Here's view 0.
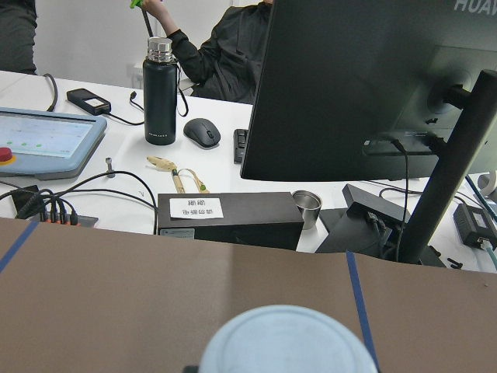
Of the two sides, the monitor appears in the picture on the right.
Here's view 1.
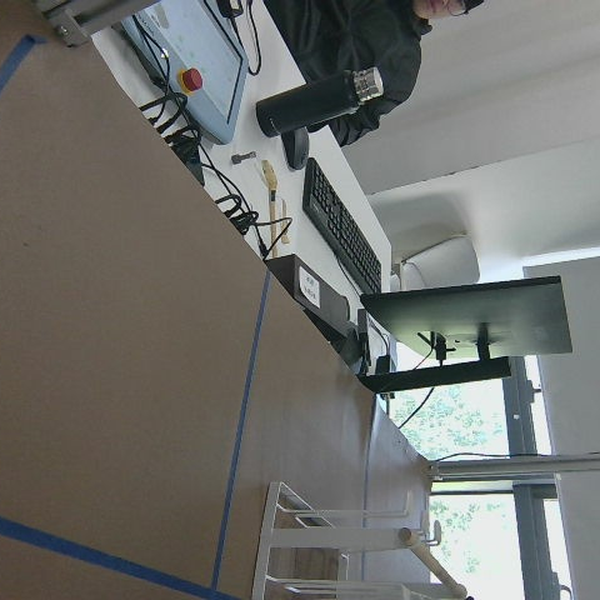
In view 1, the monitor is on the left.
